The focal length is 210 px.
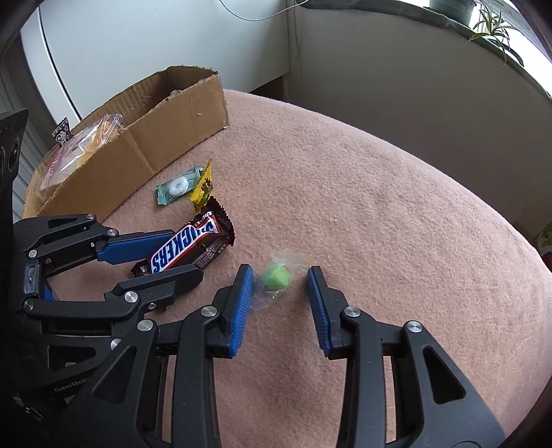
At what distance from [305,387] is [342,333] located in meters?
0.054

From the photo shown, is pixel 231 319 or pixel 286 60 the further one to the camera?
pixel 286 60

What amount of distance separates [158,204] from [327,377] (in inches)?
7.01

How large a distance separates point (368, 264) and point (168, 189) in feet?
0.543

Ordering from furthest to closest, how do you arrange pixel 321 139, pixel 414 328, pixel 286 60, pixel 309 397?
pixel 286 60, pixel 321 139, pixel 309 397, pixel 414 328

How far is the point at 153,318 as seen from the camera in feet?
0.366

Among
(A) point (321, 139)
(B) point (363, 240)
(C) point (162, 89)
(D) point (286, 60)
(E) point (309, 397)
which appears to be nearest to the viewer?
(E) point (309, 397)

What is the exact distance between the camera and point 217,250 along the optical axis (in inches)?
4.96

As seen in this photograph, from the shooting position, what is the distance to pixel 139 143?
14.4 cm

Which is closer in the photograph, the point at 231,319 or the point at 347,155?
the point at 231,319

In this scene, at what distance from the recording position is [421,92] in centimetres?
38.9

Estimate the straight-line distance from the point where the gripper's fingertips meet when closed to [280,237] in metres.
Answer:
0.026

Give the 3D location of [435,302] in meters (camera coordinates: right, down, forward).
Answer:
(0.107, 0.057, 0.105)

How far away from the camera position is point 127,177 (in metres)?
0.153

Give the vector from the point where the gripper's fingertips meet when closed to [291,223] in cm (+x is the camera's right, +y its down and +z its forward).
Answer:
(0.8, -3.3, 1.5)

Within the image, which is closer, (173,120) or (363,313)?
(363,313)

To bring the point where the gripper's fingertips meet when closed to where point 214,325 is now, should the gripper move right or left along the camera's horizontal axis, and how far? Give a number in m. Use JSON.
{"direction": "left", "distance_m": 0.025}

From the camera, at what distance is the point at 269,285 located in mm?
121

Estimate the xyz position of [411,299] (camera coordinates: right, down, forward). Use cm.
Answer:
(8.6, 5.2, 10.9)

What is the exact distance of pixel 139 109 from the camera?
240 mm

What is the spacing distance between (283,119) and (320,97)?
525 mm

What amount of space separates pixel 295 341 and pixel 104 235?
133 millimetres

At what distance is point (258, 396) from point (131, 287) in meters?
0.090

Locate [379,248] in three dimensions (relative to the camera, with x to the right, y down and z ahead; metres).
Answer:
(0.069, 0.021, 0.130)

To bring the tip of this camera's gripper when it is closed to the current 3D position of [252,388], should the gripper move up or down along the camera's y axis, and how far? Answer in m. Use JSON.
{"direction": "down", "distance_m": 0.058}

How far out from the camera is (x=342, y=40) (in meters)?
0.416

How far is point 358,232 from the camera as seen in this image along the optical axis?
0.451ft
